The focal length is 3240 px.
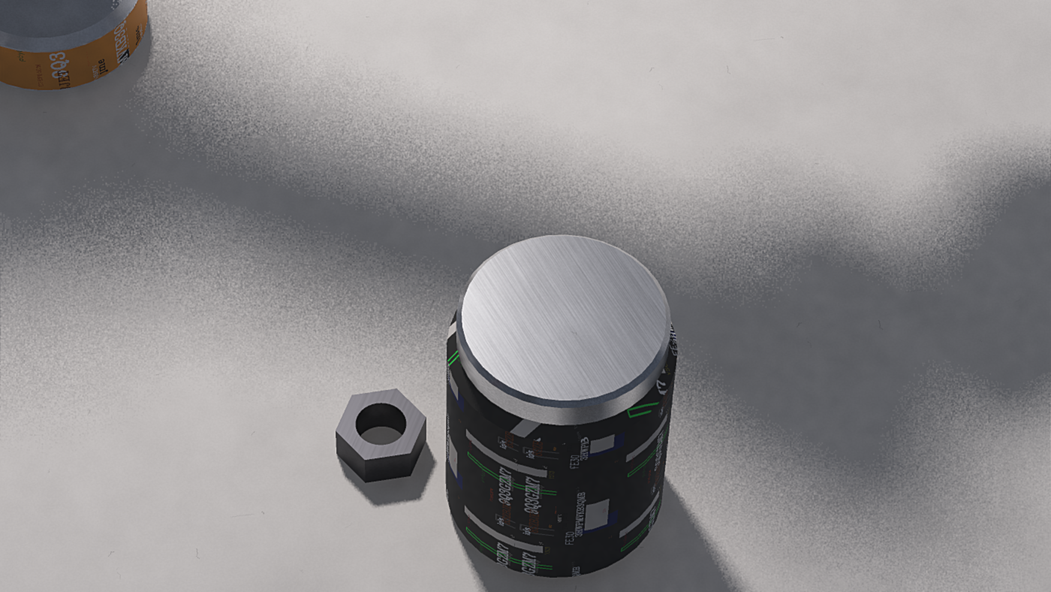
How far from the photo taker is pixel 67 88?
4.657 ft

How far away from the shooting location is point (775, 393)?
1337 millimetres

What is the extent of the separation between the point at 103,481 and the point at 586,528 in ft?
0.661

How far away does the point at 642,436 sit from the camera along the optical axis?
1.217 m

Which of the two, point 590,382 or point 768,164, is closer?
point 590,382

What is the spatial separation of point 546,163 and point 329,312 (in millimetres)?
123

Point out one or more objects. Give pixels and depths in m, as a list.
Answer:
- nut (375, 415): 1.315 m

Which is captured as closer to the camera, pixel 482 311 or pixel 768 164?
pixel 482 311

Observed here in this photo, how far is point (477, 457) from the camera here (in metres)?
1.230

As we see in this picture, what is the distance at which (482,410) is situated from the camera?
1.205 metres

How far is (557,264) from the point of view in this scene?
122.3 centimetres

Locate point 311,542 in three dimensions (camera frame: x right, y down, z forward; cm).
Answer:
(-8.5, 9.8, 128.8)

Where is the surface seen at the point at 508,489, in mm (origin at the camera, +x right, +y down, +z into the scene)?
(-6, 74, 1232)

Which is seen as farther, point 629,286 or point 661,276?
point 661,276

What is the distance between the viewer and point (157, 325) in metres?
1.350

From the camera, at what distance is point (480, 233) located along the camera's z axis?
1.383 meters

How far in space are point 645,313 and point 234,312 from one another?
0.723ft

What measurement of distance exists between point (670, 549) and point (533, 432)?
11.8cm
